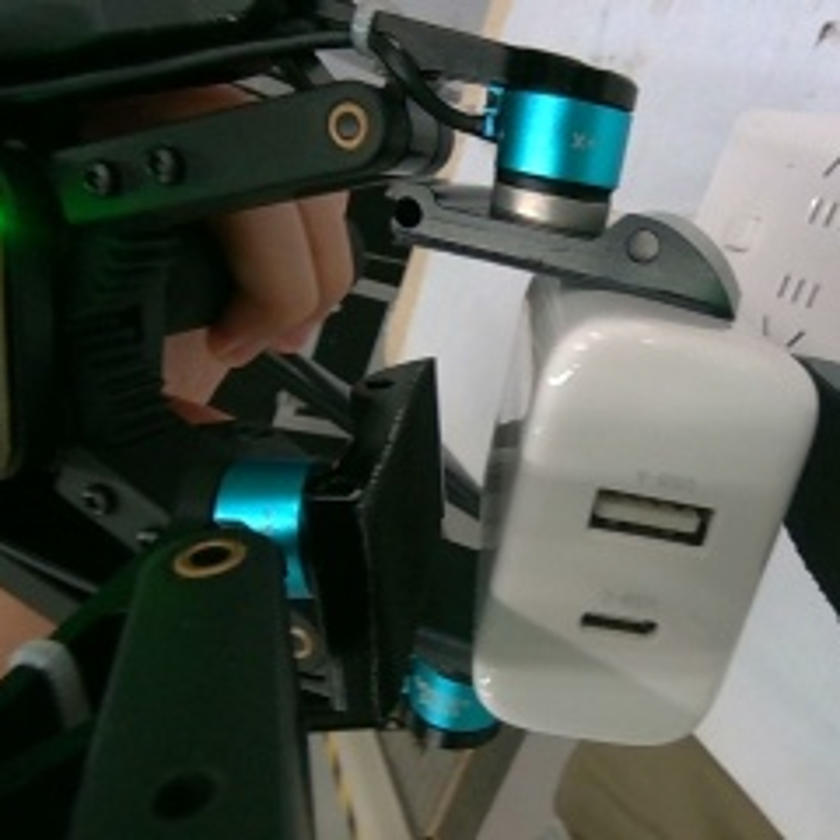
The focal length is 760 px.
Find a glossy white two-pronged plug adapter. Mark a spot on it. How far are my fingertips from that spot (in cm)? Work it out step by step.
Where the fingertips would meet: pixel (598, 463), depth ~ 11.2 cm
Glossy white two-pronged plug adapter: pixel (659, 411), depth ~ 6.4 cm
Ahead = object depth - fingertip depth = 6.4 - 11.2 = -4.8 cm
Right of the fingertips ~ 0.1 cm
Down from the fingertips ~ -0.7 cm
Total distance = sqrt(ahead**2 + right**2 + down**2) = sqrt((-4.8)**2 + 0.1**2 + (-0.7)**2) = 4.9 cm
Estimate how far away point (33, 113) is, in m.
0.09
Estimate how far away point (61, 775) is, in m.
0.06
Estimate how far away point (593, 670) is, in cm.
7.3
